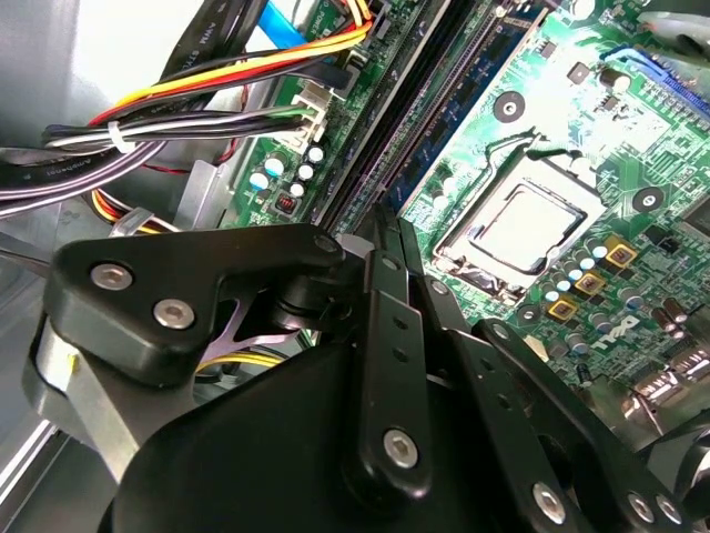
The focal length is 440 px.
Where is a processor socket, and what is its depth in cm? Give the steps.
Pixel: (536, 208)
Opposite edges: (472, 283), (579, 157)
Span in the image = √((579 − 472)² + (283 − 157)²) = 165 px
Real span ≈ 7.2 cm
Depth = focal length × real span / span in the image = 440 × 7.2 / 165 = 19.2 cm
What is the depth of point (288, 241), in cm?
10.8
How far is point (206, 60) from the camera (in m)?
0.120
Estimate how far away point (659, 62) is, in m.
0.144
